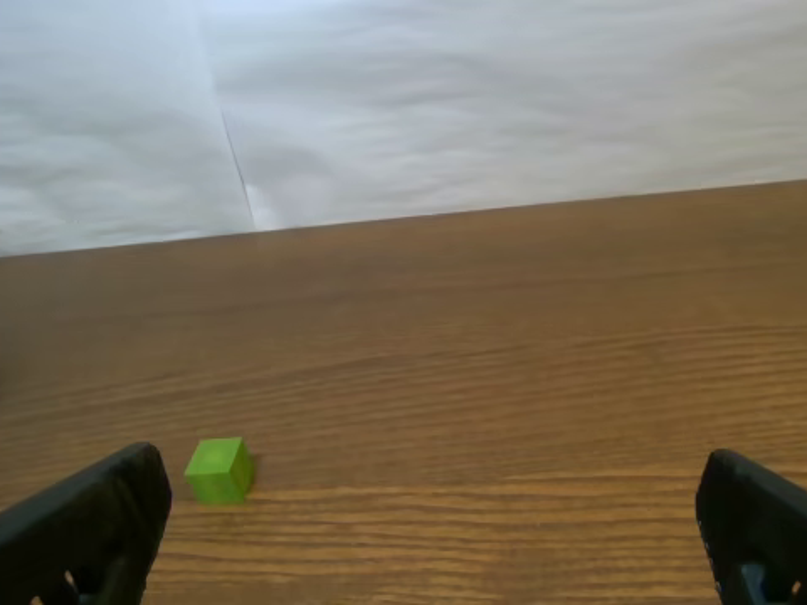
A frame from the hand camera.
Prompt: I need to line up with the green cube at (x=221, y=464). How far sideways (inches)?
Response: About 4.9 inches to the left, I think.

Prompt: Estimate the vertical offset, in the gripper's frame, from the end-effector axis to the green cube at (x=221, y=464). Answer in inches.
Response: Move 6.2 inches down.

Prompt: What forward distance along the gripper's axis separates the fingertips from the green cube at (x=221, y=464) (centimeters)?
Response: 16.1 centimeters ahead.

